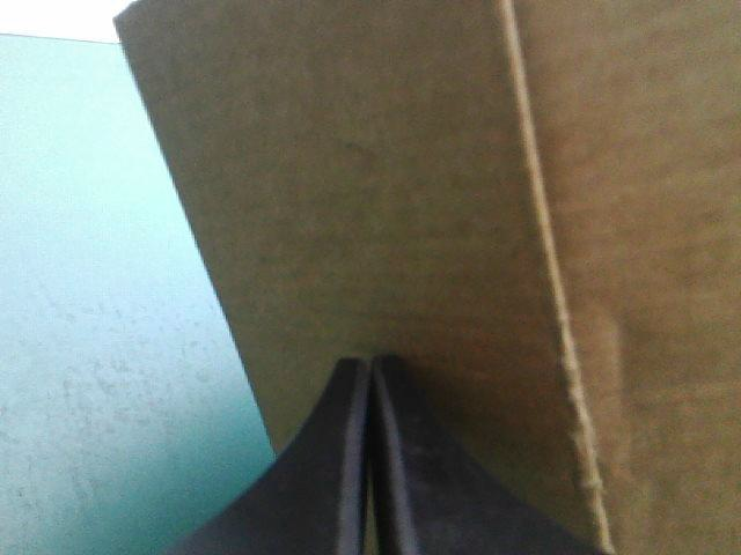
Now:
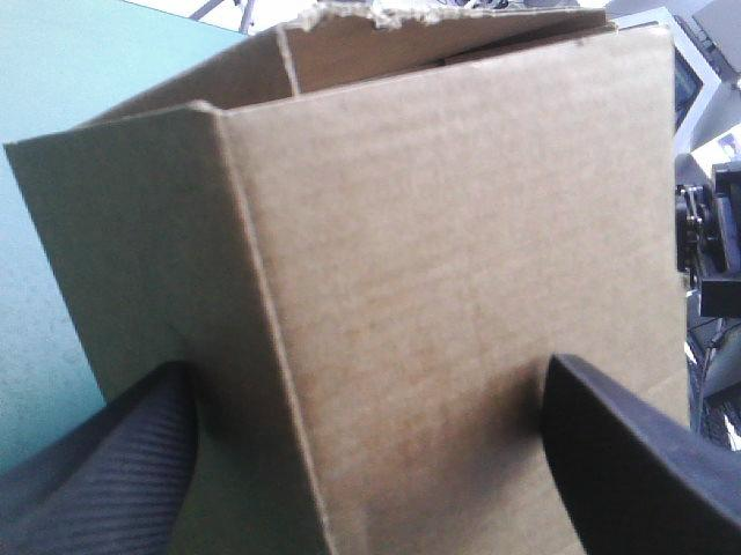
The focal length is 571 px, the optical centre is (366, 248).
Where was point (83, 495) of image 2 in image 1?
on the gripper
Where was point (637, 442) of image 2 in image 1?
on the gripper
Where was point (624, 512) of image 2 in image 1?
on the gripper
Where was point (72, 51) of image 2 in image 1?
hidden
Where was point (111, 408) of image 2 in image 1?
on the gripper
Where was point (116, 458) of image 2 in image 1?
on the gripper
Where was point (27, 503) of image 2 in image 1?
on the gripper
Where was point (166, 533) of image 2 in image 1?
on the gripper
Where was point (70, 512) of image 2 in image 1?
on the gripper
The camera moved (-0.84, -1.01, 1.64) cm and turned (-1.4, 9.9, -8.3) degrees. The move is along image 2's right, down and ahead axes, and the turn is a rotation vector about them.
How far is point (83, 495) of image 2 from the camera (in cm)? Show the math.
Match in image 1: it moves with the camera, so can't triangulate
Estimated depth ≈ 7.6 cm
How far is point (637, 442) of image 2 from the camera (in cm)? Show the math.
Match in image 1: it moves with the camera, so can't triangulate
Estimated depth ≈ 8.4 cm
